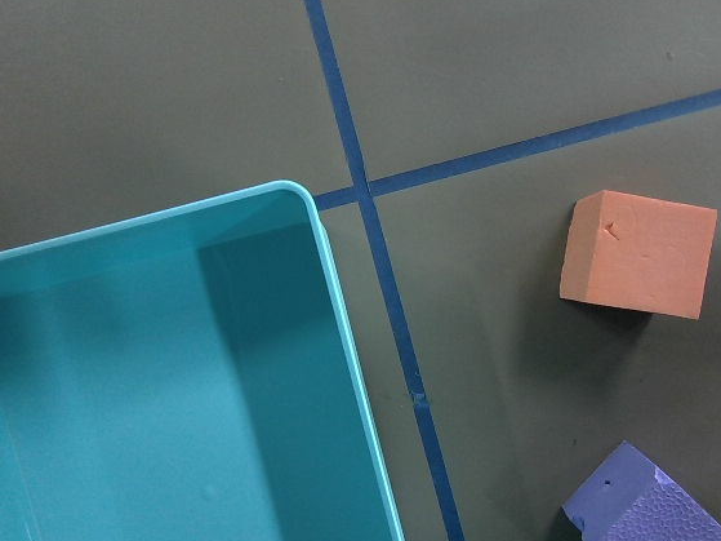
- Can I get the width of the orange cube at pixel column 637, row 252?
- 0.077m
